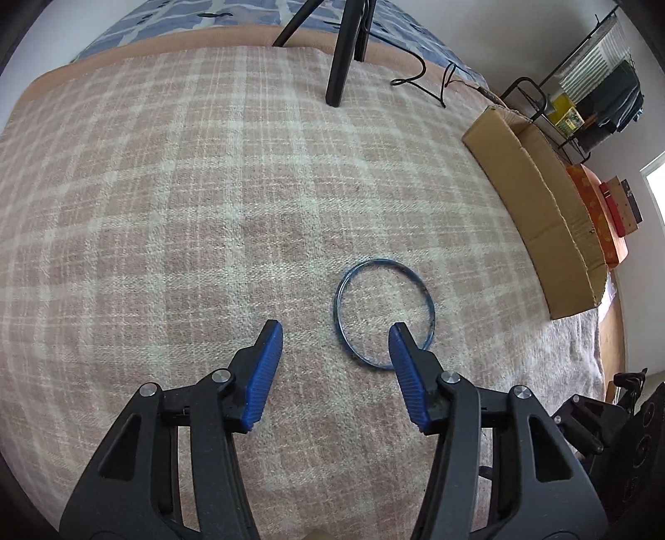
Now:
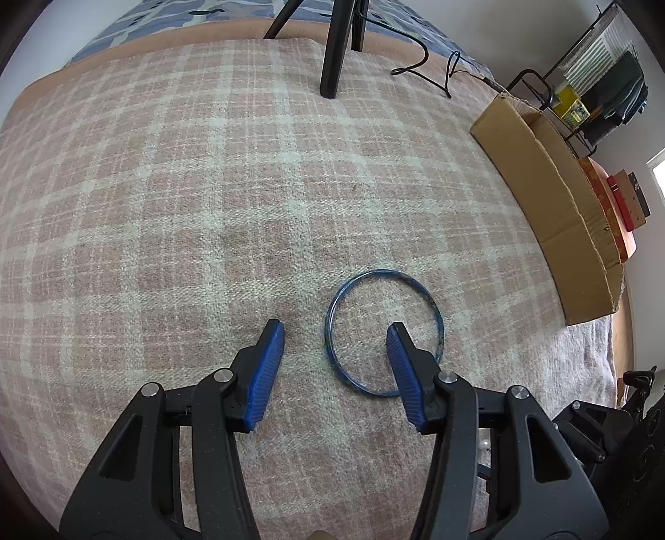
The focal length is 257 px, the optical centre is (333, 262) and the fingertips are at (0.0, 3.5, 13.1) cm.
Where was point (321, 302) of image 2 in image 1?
[330, 284]
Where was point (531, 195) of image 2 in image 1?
[517, 198]
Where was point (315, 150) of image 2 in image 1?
[323, 154]
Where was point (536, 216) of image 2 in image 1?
[521, 217]
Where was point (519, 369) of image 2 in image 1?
[505, 354]
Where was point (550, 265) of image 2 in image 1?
[534, 262]
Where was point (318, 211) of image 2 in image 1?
[327, 207]
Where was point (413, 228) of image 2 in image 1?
[408, 225]
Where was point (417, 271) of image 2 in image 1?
[411, 262]
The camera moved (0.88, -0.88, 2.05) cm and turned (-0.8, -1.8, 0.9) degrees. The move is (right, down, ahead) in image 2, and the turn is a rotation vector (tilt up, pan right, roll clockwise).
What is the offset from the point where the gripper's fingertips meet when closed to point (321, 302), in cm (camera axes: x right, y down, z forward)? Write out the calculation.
In image 1: (330, 284)
Lens distortion: small
With the camera's turn undone = (330, 284) rotated by (0.8, 1.8, -0.9) degrees = (338, 280)
Shift in y = 280 − 302 = -22 px
Pixels from centre = 280 − 262 = 18 px
Depth = (focal length × move down − pixels from centre × move ahead) / shift = (257 × (-0.88) − 18 × 2.05) / (-22) = (-226.16 − 36.9) / (-22) = -263.06 / (-22) = 12.0 cm
Right of the camera = (x − centre x) × depth / focal length = (321 − 333) × 12.0 / 257 = -0.6 cm
Down from the camera = (y − centre y) × depth / focal length = (302 − 262) × 12.0 / 257 = 1.9 cm
Offset = (right, down, depth) − fingertips = (-0.6, 1.9, 12.0) − (0.0, 3.5, 13.1) = (-0.6, -1.6, -1.1) cm
If I closed now, would that point be between the fingertips? no
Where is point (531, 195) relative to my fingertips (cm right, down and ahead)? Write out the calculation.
In image 1: (517, 198)
Lens distortion: too large to triangulate
Depth ≈ 19.2 cm
Right of the camera ≈ 19.7 cm
Down from the camera ≈ -6.6 cm
Offset = (right, down, depth) − fingertips = (19.7, -6.6, 19.2) − (0.0, 3.5, 13.1) = (19.7, -10.1, 6.1) cm
If I closed now, would that point be between the fingertips? no
